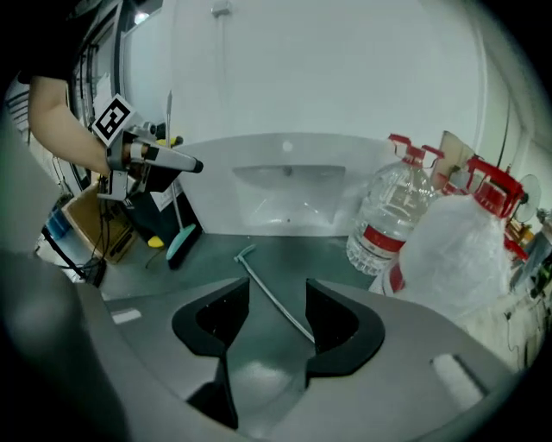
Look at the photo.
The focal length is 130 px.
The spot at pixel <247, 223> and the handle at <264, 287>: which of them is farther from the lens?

the spot at pixel <247, 223>

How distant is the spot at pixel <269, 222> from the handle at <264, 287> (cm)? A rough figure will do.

31 cm

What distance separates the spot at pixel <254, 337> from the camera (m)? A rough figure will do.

0.34 m

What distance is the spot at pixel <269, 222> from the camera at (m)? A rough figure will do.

0.65 m

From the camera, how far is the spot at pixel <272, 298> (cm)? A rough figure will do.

44 cm

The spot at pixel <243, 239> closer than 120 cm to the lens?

yes

